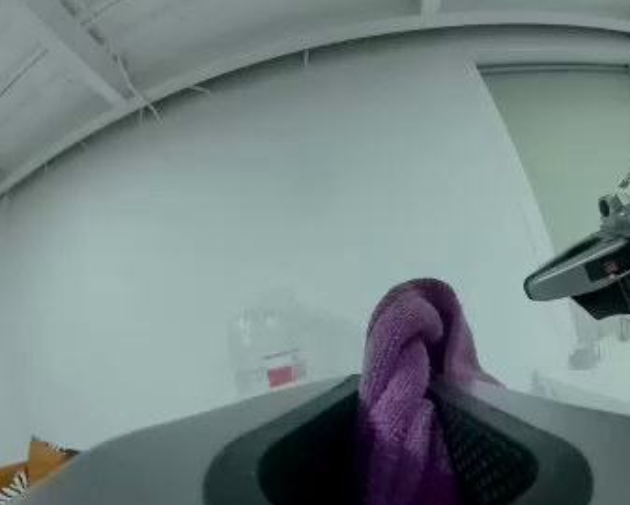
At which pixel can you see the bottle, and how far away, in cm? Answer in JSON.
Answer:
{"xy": [273, 348], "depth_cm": 94.7}

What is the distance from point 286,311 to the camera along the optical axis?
3.348 ft

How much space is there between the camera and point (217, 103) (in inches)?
64.13

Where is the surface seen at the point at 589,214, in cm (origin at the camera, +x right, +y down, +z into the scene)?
(147.9, -19.6, 106.2)

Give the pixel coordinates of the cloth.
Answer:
[419, 457]

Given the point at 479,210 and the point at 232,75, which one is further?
the point at 232,75

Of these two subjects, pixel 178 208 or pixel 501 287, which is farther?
pixel 178 208

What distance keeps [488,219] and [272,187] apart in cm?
105.5

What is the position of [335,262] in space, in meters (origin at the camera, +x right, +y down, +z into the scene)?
(0.089, 0.046, 1.260)

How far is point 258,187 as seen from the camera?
1.44 m

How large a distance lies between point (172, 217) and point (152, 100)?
79.7cm

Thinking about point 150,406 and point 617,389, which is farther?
point 150,406

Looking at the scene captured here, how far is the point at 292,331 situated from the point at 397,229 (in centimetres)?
61.7

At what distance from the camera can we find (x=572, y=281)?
0.627 feet

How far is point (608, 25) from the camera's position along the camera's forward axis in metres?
0.85

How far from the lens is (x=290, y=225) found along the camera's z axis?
135.2 centimetres

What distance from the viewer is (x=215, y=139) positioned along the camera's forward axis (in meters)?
1.57

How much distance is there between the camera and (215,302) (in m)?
1.41

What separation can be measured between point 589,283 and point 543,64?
79.93 inches
